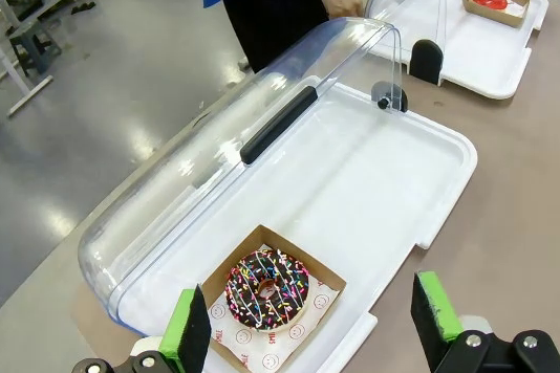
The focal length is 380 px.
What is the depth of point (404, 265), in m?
0.426
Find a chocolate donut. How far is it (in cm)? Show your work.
Position in the image: (268, 285)
Edges: (247, 325), (286, 254)
Span in pixels = √((286 − 247)² + (325 − 254)²) = 81 px
Actual span ≈ 8.9 cm
Depth = focal length × actual span ÷ span in pixels = 380 × 8.9 ÷ 81 = 41.8 cm
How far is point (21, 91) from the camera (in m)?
2.595
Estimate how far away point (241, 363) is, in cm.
36.6
